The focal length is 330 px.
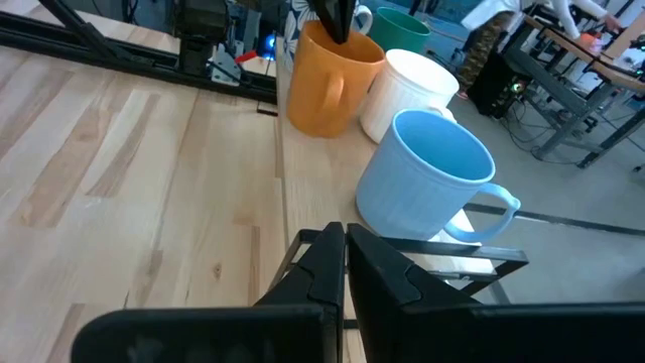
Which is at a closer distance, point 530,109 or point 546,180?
point 546,180

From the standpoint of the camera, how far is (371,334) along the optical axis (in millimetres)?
80

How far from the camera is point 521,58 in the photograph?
3.285 metres

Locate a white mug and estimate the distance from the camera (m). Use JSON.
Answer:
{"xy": [413, 85], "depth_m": 0.323}

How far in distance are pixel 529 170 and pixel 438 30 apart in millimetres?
2637

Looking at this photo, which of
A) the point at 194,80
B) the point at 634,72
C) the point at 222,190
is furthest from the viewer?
the point at 634,72

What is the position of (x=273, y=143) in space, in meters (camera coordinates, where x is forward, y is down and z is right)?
(0.561, -0.061, -0.080)

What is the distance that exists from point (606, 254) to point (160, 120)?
2864 mm

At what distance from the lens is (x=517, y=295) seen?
1.679 metres

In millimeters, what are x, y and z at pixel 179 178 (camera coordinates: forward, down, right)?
(445, -1, -192)

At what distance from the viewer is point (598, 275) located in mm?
2035

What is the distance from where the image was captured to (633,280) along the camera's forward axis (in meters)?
2.107

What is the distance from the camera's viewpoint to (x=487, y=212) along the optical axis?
6.926ft

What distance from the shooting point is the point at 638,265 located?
2253 millimetres

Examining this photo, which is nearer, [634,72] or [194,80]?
[194,80]

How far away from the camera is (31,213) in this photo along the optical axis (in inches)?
13.71

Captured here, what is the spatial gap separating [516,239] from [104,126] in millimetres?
2216

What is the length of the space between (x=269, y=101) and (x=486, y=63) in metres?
3.485
